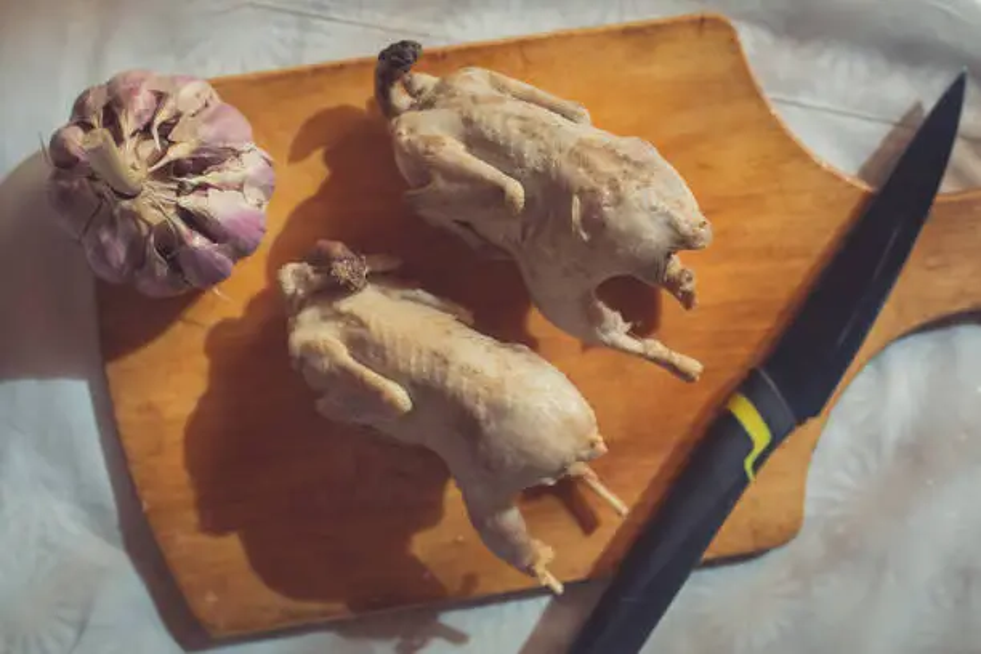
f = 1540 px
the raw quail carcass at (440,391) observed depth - 452 mm
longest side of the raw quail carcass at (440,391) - 125 mm
